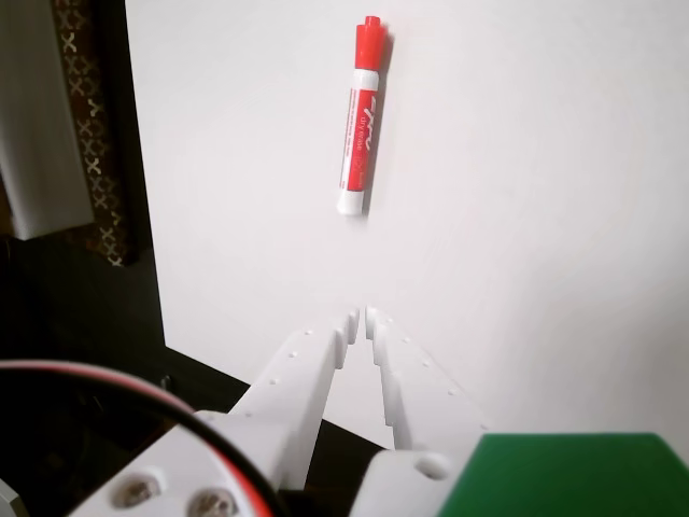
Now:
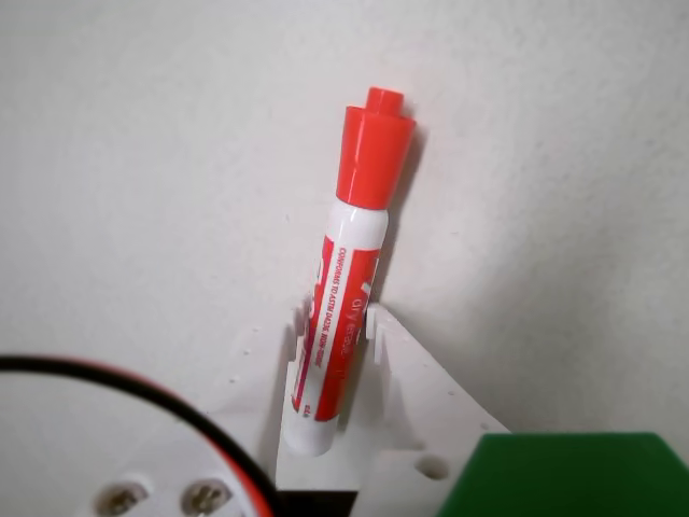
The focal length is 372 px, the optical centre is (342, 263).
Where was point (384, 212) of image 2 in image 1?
[376, 73]
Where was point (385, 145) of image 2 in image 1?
[374, 40]
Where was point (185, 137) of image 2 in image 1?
[292, 58]
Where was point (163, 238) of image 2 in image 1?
[281, 113]
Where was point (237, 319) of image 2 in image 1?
[315, 154]
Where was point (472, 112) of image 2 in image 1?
[415, 24]
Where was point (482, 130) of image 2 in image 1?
[421, 32]
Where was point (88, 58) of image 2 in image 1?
[251, 26]
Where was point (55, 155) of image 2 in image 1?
[233, 77]
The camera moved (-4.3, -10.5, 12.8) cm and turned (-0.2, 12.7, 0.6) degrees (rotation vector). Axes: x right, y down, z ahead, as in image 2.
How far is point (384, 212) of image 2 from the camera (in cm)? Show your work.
Match in image 1: (376, 73)
Lens distortion: small
Corrected for the turn = (376, 73) rotated by (0.2, -12.7, -0.6) degrees = (291, 70)
Parallax in y = 70 - 212 = -142 px
Pixels from centre = 70 - 263 = -193 px
Depth = (focal length * move down - pixels from centre * move ahead) / parallax = (372 * (-10.5) - (-193) * 12.8) / (-142) = (-3906 - (-2470.4)) / (-142) = -1435.6 / (-142) = 10.1 cm
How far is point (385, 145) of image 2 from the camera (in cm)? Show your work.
Match in image 1: (374, 40)
Lens distortion: small
Corrected for the turn = (374, 40) rotated by (0.2, -12.7, -0.6) degrees = (289, 37)
Parallax in y = 37 - 145 = -108 px
Pixels from centre = 37 - 263 = -226 px
Depth = (focal length * move down - pixels from centre * move ahead) / parallax = (372 * (-10.5) - (-226) * 12.8) / (-108) = (-3906 - (-2892.8)) / (-108) = -1013.2 / (-108) = 9.4 cm
